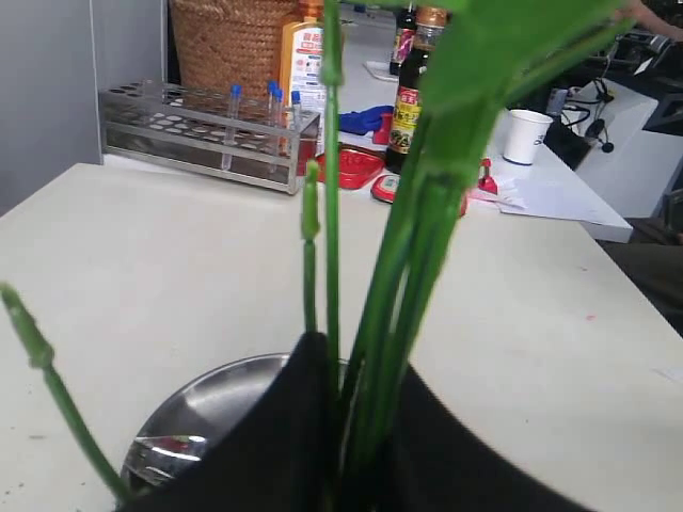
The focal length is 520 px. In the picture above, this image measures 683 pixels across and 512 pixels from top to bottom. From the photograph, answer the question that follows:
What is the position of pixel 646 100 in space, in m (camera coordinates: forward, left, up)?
(1.451, -0.834, 0.360)

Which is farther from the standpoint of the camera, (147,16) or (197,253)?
(147,16)

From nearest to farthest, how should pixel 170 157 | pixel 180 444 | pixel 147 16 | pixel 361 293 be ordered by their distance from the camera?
pixel 180 444 → pixel 361 293 → pixel 170 157 → pixel 147 16

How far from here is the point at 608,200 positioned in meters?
1.559

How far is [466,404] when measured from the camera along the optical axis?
0.409 m

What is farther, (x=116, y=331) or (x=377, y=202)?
(x=377, y=202)

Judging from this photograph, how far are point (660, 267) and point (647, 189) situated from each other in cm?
67.5

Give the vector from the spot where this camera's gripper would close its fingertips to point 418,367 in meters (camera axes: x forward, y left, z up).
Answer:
(0.322, -0.064, -0.081)

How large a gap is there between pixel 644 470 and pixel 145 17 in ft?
6.292

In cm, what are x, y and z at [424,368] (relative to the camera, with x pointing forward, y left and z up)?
(44.1, -7.0, -11.4)

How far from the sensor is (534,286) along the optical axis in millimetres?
587

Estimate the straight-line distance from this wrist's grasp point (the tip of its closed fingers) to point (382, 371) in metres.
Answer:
0.035

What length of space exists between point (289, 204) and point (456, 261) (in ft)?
0.753

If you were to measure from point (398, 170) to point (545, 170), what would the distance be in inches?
12.58

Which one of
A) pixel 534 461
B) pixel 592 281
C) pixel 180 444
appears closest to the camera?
pixel 180 444

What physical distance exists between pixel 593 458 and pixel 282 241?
14.39 inches

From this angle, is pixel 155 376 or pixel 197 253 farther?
pixel 197 253

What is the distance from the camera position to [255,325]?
1.513 ft

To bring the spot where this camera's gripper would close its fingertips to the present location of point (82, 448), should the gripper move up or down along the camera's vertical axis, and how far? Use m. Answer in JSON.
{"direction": "down", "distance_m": 0.100}

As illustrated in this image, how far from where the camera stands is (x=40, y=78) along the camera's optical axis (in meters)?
1.176

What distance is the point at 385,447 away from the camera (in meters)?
0.082

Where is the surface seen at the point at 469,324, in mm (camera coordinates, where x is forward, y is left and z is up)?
(505, -123, -88)

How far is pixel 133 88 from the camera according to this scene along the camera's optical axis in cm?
83.6

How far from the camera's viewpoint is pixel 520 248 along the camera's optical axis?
66.8cm

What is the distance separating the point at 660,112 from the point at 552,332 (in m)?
1.178

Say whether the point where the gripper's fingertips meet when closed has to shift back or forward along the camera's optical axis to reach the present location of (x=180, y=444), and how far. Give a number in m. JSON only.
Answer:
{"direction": "forward", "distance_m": 0.204}

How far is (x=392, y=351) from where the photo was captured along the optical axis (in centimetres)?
8.6
